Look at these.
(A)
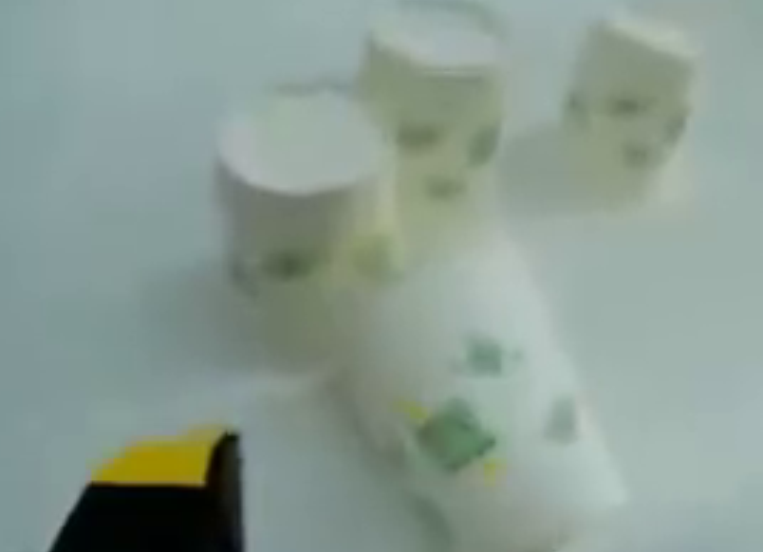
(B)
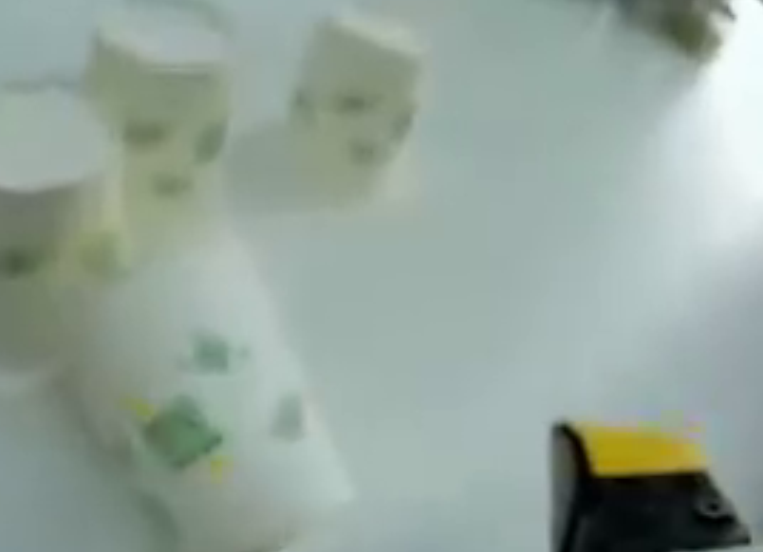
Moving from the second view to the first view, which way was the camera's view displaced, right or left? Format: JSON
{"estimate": "left"}
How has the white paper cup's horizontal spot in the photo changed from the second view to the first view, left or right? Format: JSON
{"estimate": "right"}
